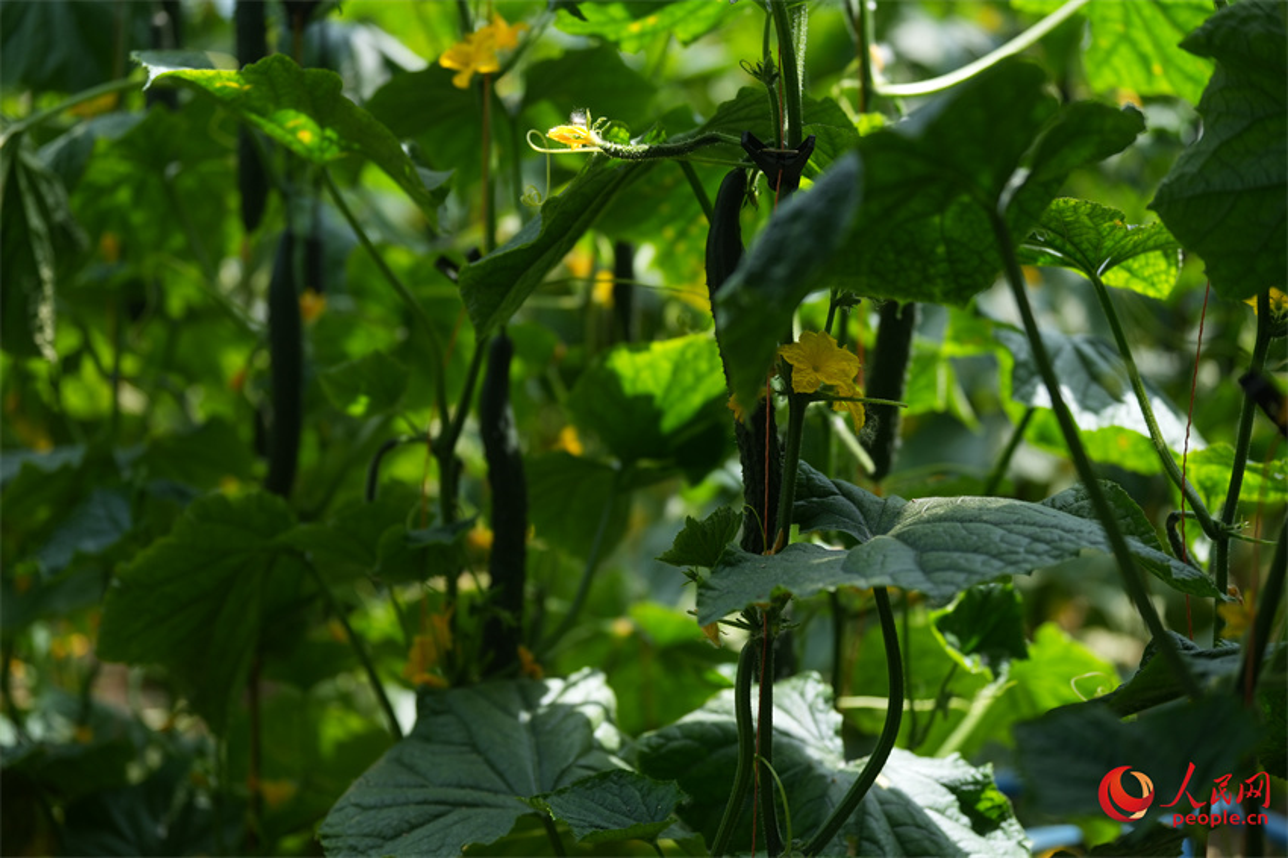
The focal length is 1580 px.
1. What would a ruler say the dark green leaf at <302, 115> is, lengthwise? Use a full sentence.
Judging from the image, the dark green leaf at <302, 115> is about 0.235 metres long.
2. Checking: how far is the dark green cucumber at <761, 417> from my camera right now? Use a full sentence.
The depth of the dark green cucumber at <761, 417> is 0.931 metres.
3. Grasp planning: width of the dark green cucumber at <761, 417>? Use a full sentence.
In reality, the dark green cucumber at <761, 417> is 0.027 metres wide.
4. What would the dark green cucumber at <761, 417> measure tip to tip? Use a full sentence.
The true length of the dark green cucumber at <761, 417>, not its pixel size, is 0.217 metres.
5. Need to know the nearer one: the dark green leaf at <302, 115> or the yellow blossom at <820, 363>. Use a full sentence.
From the camera's viewpoint, the closer of the dark green leaf at <302, 115> and the yellow blossom at <820, 363> is the yellow blossom.
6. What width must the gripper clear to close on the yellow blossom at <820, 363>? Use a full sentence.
To grasp the yellow blossom at <820, 363>, the gripper must open about 0.046 metres.
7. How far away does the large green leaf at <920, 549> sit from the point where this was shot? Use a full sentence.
The estimated depth of the large green leaf at <920, 549> from the camera is 0.841 metres.
